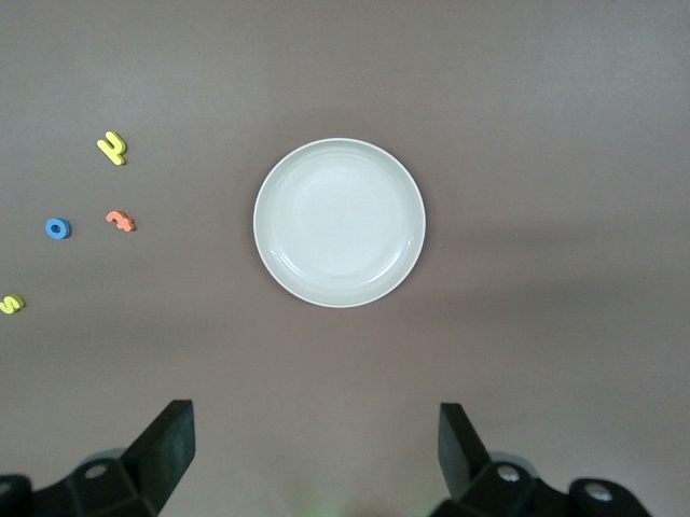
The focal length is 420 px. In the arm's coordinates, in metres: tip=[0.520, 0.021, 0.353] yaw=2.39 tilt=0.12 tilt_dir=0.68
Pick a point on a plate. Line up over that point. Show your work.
Plate: at (341, 221)
Where the gripper would land: (340, 241)
Gap right in the image ~ 0.001 m
Gap up in the image ~ 0.025 m
Image right, in the arm's axes = (cos(yaw), sin(yaw)) = (cos(2.39), sin(2.39)) = (-0.731, 0.683)
Image up, in the arm's axes = (-sin(yaw), cos(yaw)) = (-0.683, -0.731)
Move = gap right * image right + gap up * image up = 0.001 * (-0.731, 0.683) + 0.025 * (-0.683, -0.731) = (-0.018, -0.018) m
Target = tip + move = (0.520, 0.021) + (-0.018, -0.018) = (0.502, 0.003) m
Length of the move = sqrt((-0.018)**2 + (-0.018)**2) = 0.025 m
Already lined up (within 0.02 m)? 0.025 >= 0.02, so no
